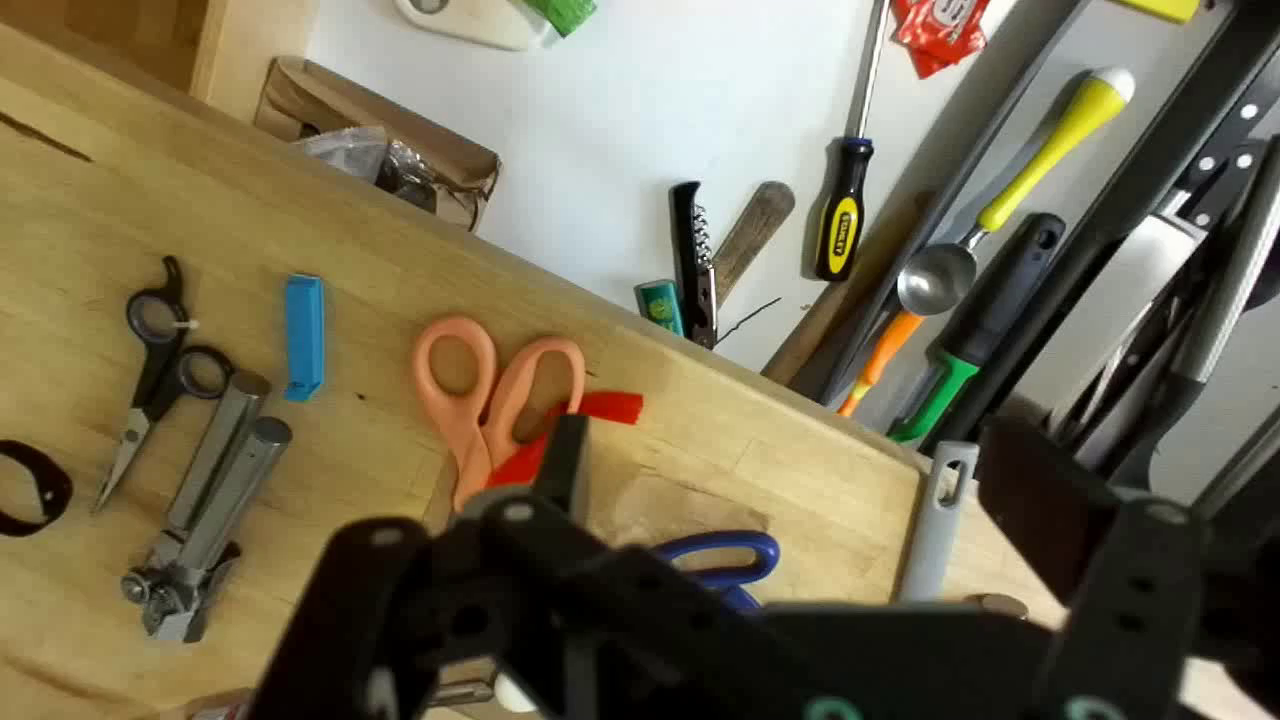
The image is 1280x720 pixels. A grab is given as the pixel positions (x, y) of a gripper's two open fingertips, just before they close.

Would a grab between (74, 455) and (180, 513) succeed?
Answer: No

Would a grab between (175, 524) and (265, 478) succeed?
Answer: No

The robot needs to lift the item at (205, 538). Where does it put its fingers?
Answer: [[158, 486], [260, 542]]

